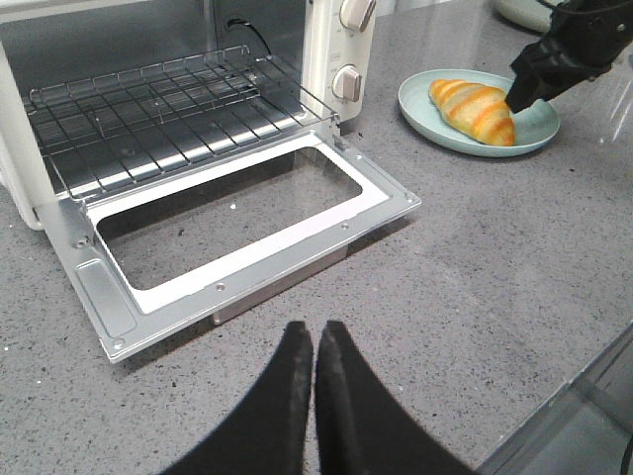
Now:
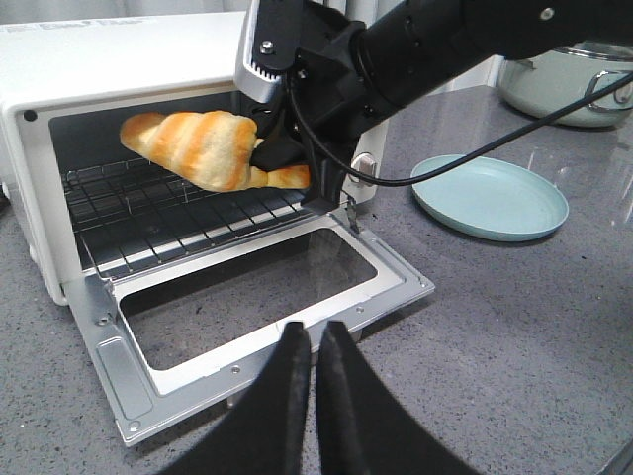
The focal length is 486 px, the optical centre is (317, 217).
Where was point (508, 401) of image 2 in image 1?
[493, 309]
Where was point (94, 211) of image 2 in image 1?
[63, 134]
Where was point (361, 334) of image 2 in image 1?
[347, 251]
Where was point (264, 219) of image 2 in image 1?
[245, 138]
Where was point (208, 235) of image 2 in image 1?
[186, 155]
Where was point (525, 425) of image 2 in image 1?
[508, 331]
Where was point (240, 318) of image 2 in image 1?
[224, 239]
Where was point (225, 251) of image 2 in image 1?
[204, 172]
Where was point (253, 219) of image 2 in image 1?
[234, 138]
